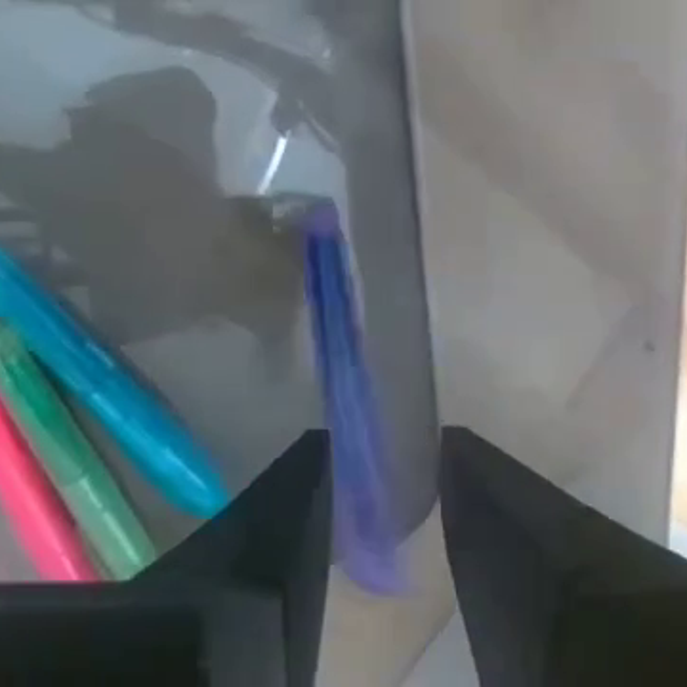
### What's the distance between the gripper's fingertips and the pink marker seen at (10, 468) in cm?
10.0

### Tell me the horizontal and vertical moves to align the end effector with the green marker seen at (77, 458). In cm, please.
left by 7.4 and down by 2.5

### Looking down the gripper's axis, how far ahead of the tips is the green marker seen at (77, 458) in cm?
3.9

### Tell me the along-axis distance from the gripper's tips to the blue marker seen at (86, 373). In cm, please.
4.2

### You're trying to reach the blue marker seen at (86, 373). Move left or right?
left

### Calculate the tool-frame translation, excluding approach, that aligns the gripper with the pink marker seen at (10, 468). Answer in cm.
left by 9.0 and down by 2.6

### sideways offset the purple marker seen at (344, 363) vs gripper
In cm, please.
left by 0.6

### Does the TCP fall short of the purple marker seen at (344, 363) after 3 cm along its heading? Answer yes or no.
Yes.

